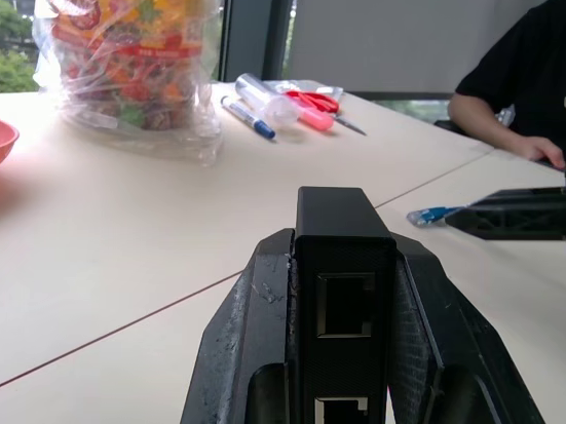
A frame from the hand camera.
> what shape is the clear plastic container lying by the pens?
cylindrical
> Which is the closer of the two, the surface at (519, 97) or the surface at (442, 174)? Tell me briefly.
That's the surface at (442, 174).
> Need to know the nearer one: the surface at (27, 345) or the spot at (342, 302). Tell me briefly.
The spot at (342, 302).
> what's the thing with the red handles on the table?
It's a pair of scissors.
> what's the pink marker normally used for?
highlighting or marking text
